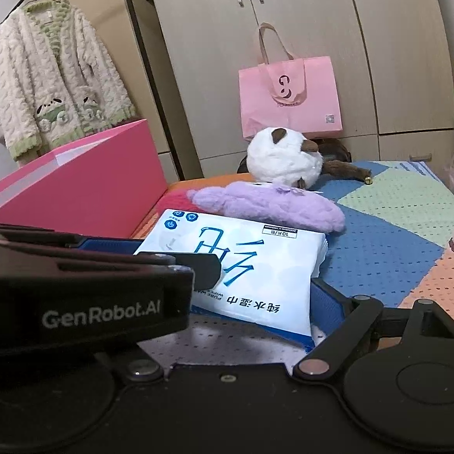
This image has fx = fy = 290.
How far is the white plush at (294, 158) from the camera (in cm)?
31.3
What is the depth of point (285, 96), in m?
0.842
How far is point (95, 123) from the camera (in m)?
1.018
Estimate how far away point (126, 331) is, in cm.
6.4
